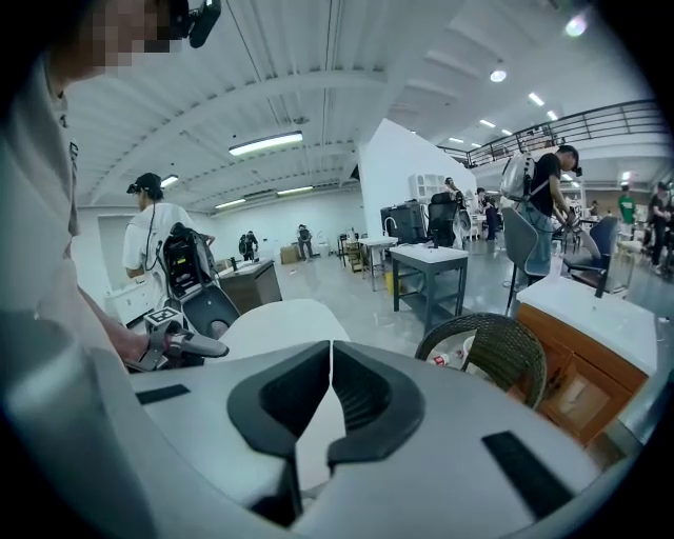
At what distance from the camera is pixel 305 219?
16.105 feet

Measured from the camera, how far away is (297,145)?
9.106ft

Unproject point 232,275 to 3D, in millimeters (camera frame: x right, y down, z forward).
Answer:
(-1192, 113, 1634)

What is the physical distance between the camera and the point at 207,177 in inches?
112.34

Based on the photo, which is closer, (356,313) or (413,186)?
(356,313)

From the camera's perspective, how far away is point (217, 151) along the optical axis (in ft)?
6.93

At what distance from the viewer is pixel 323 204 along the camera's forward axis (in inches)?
193.87

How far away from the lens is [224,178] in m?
3.28

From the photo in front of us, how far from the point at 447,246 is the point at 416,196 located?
2.07 meters

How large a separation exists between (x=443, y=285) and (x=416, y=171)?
347.3cm

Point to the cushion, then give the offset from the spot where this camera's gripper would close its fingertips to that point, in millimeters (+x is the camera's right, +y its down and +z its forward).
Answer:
(279, 321), offset (-124, 77, 238)

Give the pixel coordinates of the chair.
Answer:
(495,353)

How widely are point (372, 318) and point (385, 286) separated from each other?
0.93 m

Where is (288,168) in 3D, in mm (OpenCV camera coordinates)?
(-1281, -2550, 3745)

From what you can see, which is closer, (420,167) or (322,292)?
(322,292)

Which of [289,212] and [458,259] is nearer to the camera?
[458,259]

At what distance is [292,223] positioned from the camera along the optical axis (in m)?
4.88

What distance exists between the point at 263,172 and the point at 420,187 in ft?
13.17

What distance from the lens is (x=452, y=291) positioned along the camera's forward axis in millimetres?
1200
